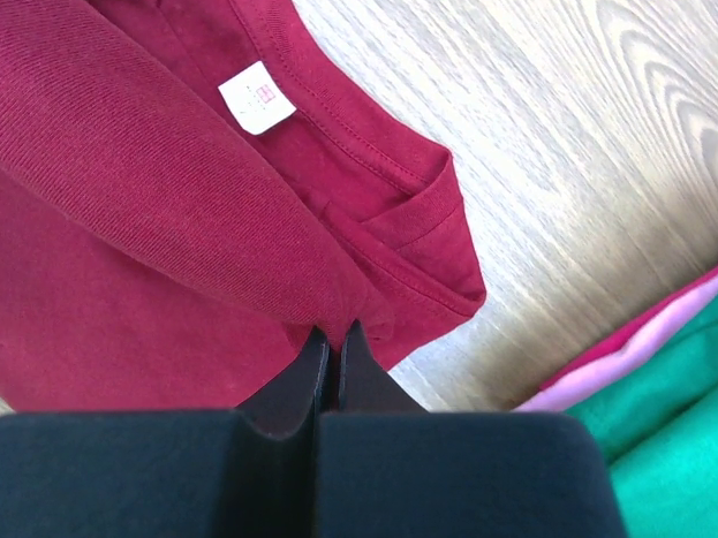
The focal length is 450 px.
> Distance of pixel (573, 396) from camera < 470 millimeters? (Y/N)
Y
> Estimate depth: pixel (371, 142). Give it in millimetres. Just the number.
207
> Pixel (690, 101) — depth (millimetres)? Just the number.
227
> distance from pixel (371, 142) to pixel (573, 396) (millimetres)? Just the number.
151
